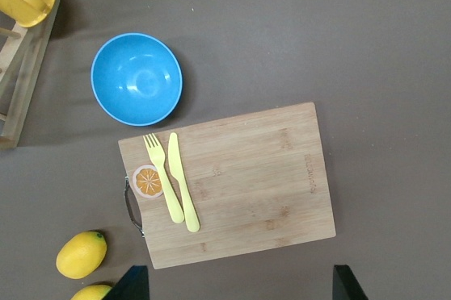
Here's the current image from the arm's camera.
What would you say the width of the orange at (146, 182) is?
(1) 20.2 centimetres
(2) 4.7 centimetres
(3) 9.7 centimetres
(2) 4.7 centimetres

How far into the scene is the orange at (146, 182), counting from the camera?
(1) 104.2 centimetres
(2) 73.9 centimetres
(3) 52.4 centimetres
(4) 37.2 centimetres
(3) 52.4 centimetres

